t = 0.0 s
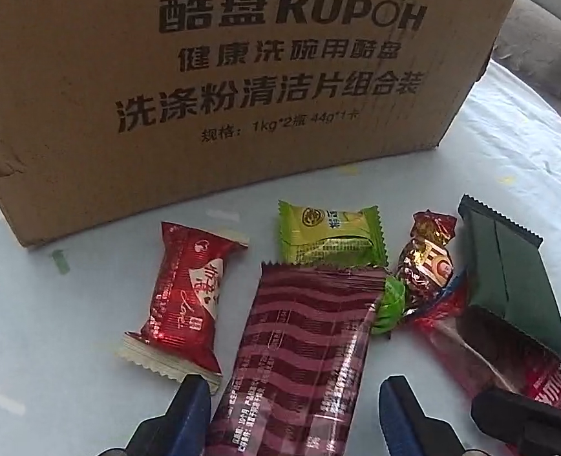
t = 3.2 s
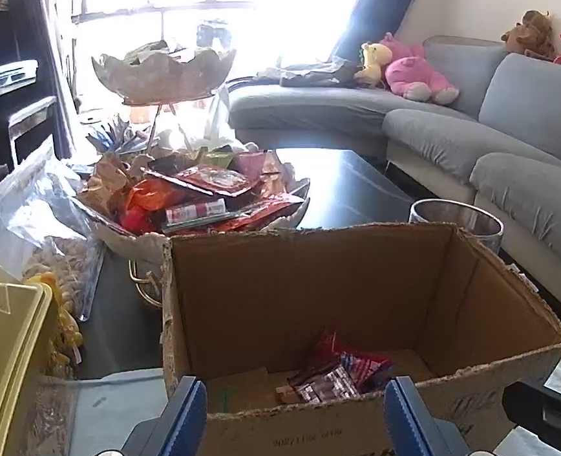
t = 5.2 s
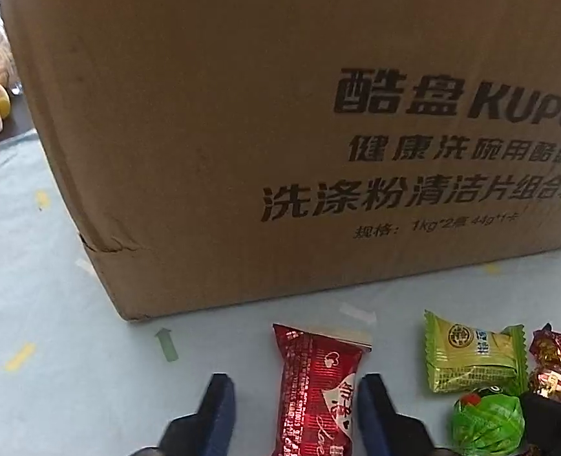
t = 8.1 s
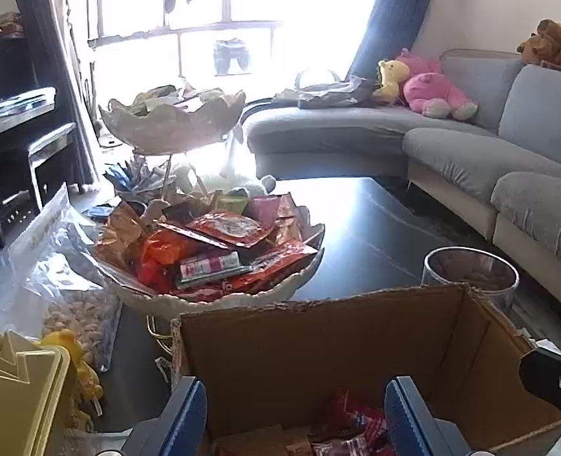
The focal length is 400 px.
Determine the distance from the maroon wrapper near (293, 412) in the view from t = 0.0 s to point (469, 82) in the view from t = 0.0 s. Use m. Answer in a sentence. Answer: The straight-line distance between the maroon wrapper near (293, 412) in the view from t = 0.0 s and point (469, 82) in the view from t = 0.0 s is 0.184 m.
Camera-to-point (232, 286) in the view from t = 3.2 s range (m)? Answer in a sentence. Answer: From the lens, point (232, 286) in the view from t = 3.2 s is about 0.287 m away.
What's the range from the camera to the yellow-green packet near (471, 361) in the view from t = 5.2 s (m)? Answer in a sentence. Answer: The camera is separated from the yellow-green packet near (471, 361) in the view from t = 5.2 s by 0.120 m.
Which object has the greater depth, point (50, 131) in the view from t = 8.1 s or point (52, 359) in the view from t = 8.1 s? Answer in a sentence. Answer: Comparing point (50, 131) in the view from t = 8.1 s with point (52, 359) in the view from t = 8.1 s, the object at greater depth is point (50, 131) in the view from t = 8.1 s.
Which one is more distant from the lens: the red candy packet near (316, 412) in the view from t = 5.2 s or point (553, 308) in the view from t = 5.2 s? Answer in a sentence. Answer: Between the red candy packet near (316, 412) in the view from t = 5.2 s and point (553, 308) in the view from t = 5.2 s, the greater distance from the camera belongs to point (553, 308) in the view from t = 5.2 s.
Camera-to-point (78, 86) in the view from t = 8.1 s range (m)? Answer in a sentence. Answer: Point (78, 86) in the view from t = 8.1 s sits 2.229 m from the camera.
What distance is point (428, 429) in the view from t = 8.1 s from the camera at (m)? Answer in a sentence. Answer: The depth of point (428, 429) in the view from t = 8.1 s is 0.081 m.
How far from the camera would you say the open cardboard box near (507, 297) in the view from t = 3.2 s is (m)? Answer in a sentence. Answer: Seen from the camera, the open cardboard box near (507, 297) in the view from t = 3.2 s lies at a depth of 0.252 m.
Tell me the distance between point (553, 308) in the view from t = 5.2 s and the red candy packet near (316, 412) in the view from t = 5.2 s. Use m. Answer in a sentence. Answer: The red candy packet near (316, 412) in the view from t = 5.2 s lies at a distance from point (553, 308) in the view from t = 5.2 s of about 0.129 m.
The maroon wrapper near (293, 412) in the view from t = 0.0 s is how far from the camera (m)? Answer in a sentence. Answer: The maroon wrapper near (293, 412) in the view from t = 0.0 s sits 0.102 m from the camera.
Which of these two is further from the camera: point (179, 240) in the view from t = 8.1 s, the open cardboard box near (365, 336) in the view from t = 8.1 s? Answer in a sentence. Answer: Of point (179, 240) in the view from t = 8.1 s and the open cardboard box near (365, 336) in the view from t = 8.1 s, the more distant from the viewpoint is point (179, 240) in the view from t = 8.1 s.
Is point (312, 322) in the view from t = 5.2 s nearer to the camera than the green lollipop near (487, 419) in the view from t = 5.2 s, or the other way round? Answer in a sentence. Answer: Checking the green lollipop near (487, 419) in the view from t = 5.2 s against point (312, 322) in the view from t = 5.2 s, the one with less depth is the green lollipop near (487, 419) in the view from t = 5.2 s.
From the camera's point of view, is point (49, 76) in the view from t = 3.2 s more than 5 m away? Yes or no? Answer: No
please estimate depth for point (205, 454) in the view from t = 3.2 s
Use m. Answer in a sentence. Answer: Point (205, 454) in the view from t = 3.2 s appears at a camera distance of 0.153 m.
